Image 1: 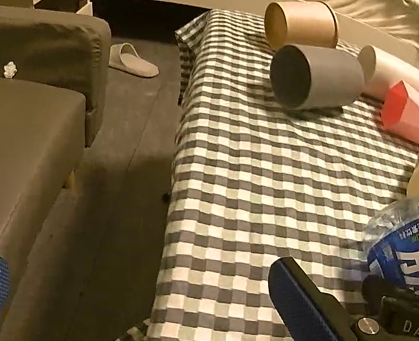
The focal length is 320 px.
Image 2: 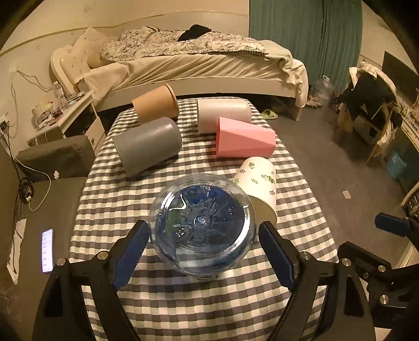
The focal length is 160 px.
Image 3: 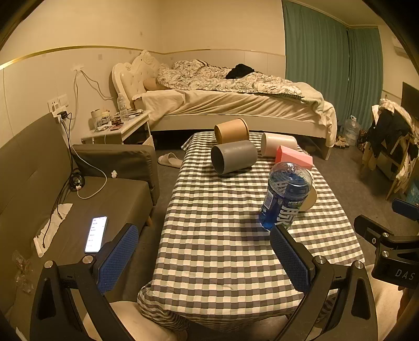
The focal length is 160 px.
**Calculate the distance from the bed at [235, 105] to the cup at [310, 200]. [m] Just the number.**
1.168

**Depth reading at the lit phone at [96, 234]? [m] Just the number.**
0.473

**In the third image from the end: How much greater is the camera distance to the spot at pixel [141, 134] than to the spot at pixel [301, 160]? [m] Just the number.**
0.699

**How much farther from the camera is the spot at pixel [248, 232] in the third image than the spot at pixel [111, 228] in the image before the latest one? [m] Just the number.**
0.067

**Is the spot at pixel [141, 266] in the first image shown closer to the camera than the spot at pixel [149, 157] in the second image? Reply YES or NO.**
NO

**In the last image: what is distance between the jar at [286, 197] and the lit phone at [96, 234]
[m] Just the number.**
0.603

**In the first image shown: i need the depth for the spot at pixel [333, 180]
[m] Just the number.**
0.291

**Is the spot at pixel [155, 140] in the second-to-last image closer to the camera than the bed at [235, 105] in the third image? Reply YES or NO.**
YES

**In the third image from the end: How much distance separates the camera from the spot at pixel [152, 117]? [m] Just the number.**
1.058

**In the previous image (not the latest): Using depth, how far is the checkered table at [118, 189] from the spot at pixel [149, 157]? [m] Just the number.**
0.077

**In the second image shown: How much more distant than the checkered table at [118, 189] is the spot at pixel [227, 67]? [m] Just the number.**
0.729

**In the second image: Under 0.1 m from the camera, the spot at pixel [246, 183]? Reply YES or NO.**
NO

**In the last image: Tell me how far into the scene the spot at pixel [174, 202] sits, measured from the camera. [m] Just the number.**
0.328

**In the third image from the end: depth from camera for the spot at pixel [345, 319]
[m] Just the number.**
0.078

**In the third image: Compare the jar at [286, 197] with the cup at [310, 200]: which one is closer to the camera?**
jar

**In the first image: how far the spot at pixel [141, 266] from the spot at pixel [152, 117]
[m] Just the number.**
0.533

